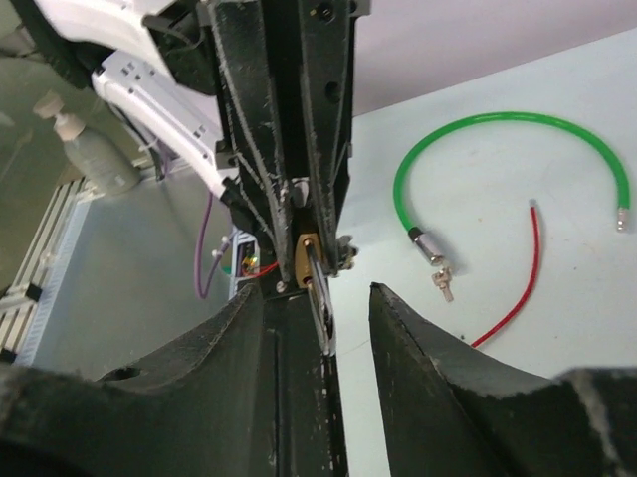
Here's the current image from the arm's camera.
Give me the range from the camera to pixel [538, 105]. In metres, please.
0.638 metres
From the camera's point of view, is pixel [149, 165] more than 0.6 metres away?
yes
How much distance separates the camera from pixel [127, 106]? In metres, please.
0.494 metres
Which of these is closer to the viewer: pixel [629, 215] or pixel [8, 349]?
pixel [629, 215]
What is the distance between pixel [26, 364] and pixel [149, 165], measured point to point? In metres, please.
0.422 metres
